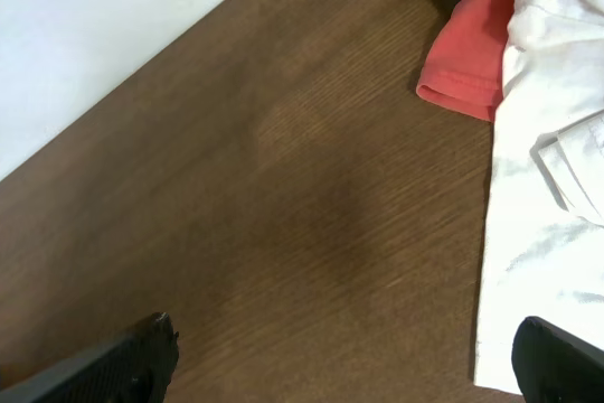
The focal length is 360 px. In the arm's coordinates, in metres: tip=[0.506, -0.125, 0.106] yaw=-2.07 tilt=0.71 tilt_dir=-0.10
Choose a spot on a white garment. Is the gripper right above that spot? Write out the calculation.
White garment: pixel (595, 264)
Where the gripper would land: (409, 306)
Error right in the image ~ 0.090 m
Error up in the image ~ 0.022 m
Image right, in the arm's axes = (cos(yaw), sin(yaw)) = (cos(-2.07), sin(-2.07)) = (-0.479, -0.878)
Image up, in the arm's axes = (-sin(yaw), cos(yaw)) = (0.878, -0.479)
Move = error right * image right + error up * image up = 0.090 * (-0.479, -0.878) + 0.022 * (0.878, -0.479) = (-0.024, -0.090) m
Target = tip + move = (0.506, -0.125) + (-0.024, -0.090) = (0.482, -0.215) m
Distance to move = sqrt((-0.024)**2 + (-0.090)**2) = 0.093 m
Lined up (within 0.02 m)? 0.093 >= 0.02, so no
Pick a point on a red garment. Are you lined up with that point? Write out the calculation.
Red garment: pixel (461, 77)
Where the gripper would land: (409, 306)
Error right in the image ~ 0.034 m
Error up in the image ~ 0.125 m
Image right, in the arm's axes = (cos(yaw), sin(yaw)) = (cos(-2.07), sin(-2.07)) = (-0.479, -0.878)
Image up, in the arm's axes = (-sin(yaw), cos(yaw)) = (0.878, -0.479)
Move = error right * image right + error up * image up = 0.034 * (-0.479, -0.878) + 0.125 * (0.878, -0.479) = (0.093, -0.090) m
Target = tip + move = (0.506, -0.125) + (0.093, -0.090) = (0.599, -0.215) m
Distance to move = sqrt(0.093**2 + (-0.090)**2) = 0.129 m
Lined up (within 0.02 m)? 0.129 >= 0.02, so no
